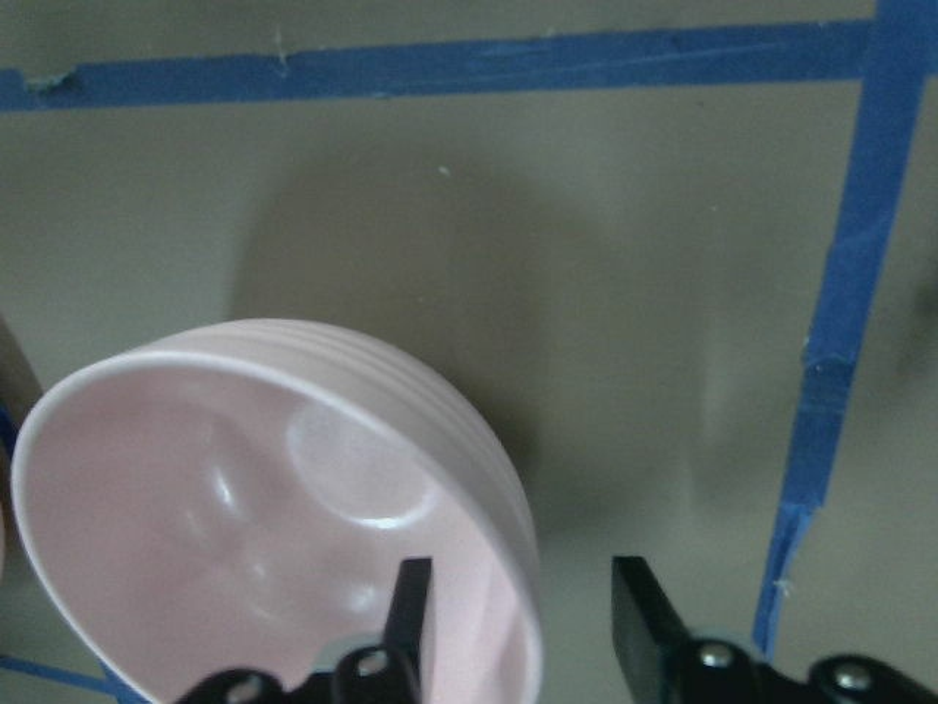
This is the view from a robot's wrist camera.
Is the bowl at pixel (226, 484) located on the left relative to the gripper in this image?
yes
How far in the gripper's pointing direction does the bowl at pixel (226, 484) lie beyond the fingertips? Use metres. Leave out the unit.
0.034
